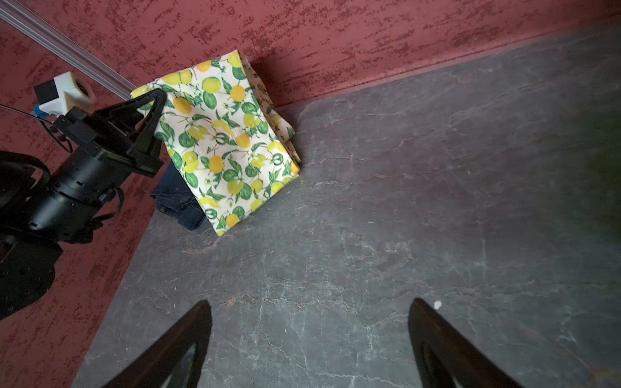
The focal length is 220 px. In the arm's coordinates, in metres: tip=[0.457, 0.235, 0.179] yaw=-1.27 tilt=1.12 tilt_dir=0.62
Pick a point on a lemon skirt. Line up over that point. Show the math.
Lemon skirt: at (225, 141)
Where the gripper would land: (394, 324)
Gap right in the image ≈ -0.167 m
Gap up in the image ≈ 0.219 m
Image right, in the arm's axes = (cos(yaw), sin(yaw)) = (cos(-1.27), sin(-1.27)) = (0.296, -0.955)
Image up, in the arm's axes = (-sin(yaw), cos(yaw)) = (0.955, 0.296)
Move = gap right · image right + gap up · image up = -0.167 · (0.296, -0.955) + 0.219 · (0.955, 0.296) = (0.160, 0.224) m
Target = tip + move = (0.457, 0.235) + (0.160, 0.224) = (0.617, 0.459) m
Length of the move = √(0.160² + 0.224²) = 0.275 m
Lined up before moving (within 0.02 m)? 0.275 ≥ 0.02, so no
